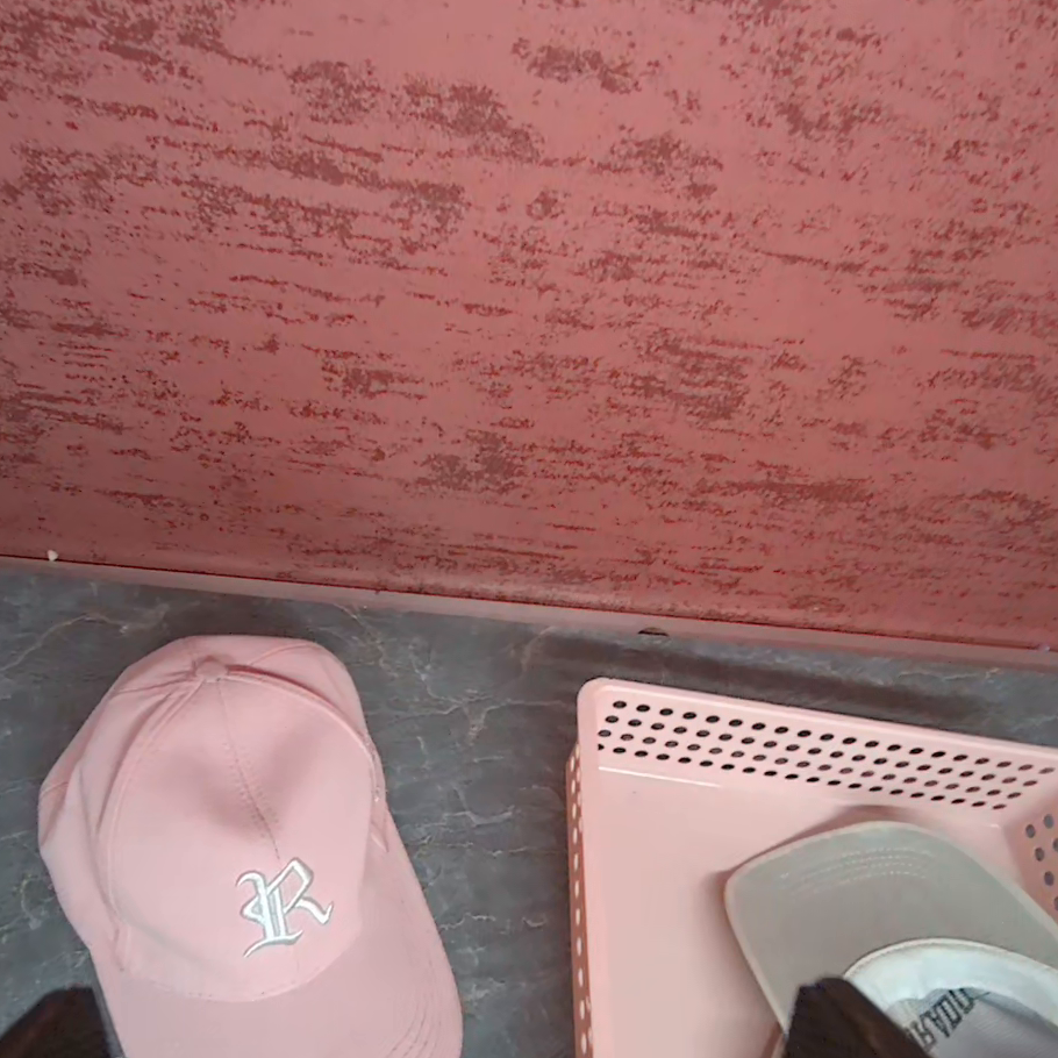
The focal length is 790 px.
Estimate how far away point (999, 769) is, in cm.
49.9
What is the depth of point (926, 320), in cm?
44.3
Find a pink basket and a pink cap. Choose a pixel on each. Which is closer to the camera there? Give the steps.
Pink basket: at (706, 778), depth ≈ 52.2 cm
Pink cap: at (217, 841), depth ≈ 35.9 cm
Compare the depths: 35.9 < 52.2
Answer: pink cap
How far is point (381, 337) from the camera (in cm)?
44.7
